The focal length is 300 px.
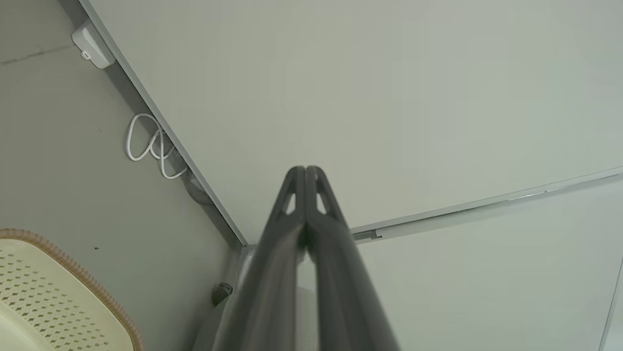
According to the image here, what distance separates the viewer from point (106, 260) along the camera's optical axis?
0.592 meters

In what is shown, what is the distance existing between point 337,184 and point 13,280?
657mm

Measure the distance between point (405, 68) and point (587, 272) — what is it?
38.44 inches

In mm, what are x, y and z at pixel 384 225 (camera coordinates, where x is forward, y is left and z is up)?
(932, -229, -155)

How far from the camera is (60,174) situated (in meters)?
0.539

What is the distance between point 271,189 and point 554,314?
1.166 meters

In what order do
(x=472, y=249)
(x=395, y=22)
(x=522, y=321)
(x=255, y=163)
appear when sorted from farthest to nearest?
(x=522, y=321), (x=472, y=249), (x=255, y=163), (x=395, y=22)

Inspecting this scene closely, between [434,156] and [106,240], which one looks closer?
[106,240]

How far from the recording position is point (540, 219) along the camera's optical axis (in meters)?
0.866

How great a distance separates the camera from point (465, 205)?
34.03 inches

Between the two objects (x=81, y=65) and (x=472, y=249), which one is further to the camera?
(x=472, y=249)

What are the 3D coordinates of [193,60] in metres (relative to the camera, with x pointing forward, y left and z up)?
(0.650, 0.265, 0.259)

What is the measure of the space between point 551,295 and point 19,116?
1564 mm

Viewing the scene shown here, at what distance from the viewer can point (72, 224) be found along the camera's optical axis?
0.542 metres

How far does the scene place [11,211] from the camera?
0.452 meters

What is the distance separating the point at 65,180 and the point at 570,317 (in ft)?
5.388

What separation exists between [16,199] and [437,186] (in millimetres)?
903

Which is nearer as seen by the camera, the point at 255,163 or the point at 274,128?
the point at 274,128

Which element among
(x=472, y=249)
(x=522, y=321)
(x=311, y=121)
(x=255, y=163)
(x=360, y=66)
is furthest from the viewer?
(x=522, y=321)

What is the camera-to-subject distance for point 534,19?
1.861ft

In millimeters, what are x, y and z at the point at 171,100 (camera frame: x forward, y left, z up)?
(708, 338, 182)

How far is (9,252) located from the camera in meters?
0.342

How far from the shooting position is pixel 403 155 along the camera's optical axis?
0.774 metres
